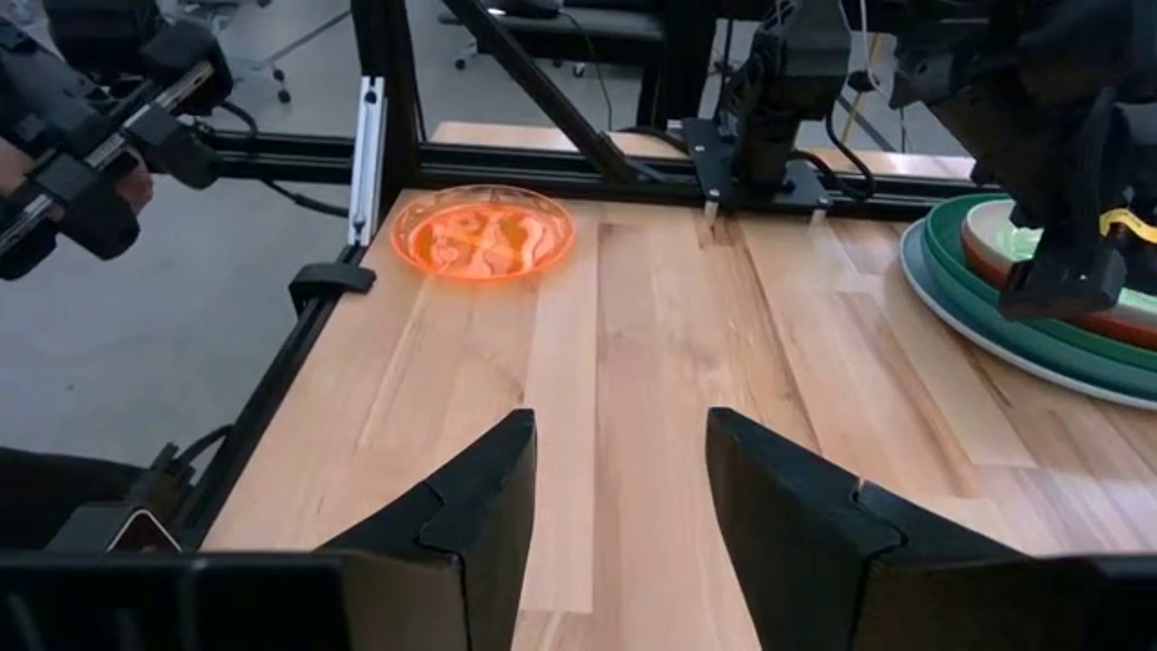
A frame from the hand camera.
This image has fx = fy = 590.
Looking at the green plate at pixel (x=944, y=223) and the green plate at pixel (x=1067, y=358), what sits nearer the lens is the green plate at pixel (x=1067, y=358).
